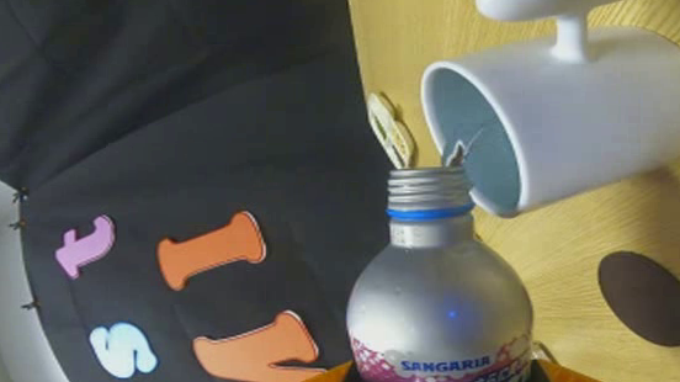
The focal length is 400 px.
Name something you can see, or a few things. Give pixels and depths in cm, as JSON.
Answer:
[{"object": "bottle", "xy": [442, 348], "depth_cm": 9.6}, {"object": "white cup", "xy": [584, 113], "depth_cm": 9.7}, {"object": "dark round coaster", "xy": [648, 298], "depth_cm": 18.1}]

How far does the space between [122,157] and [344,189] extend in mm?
594

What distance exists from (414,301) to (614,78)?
96mm

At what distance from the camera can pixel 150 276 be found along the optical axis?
2.769 feet

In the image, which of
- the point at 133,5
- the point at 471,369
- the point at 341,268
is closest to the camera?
the point at 471,369

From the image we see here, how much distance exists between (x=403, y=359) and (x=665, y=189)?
15.0 cm

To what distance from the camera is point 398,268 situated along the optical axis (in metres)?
0.110

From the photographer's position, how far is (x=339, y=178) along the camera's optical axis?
2.812ft

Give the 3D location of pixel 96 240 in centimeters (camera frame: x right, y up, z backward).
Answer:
(-63.6, -12.2, -89.3)

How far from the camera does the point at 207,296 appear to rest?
2.671ft

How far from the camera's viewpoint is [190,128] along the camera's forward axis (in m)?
0.929

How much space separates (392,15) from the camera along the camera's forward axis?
38.0cm

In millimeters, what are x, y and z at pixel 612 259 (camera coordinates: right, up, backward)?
(170, -47, -208)

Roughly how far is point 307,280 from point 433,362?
2.383 ft

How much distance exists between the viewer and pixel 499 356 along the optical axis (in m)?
0.096

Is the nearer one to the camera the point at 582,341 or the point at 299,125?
the point at 582,341

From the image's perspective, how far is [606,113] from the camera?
0.097m

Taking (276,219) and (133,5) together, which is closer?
(133,5)
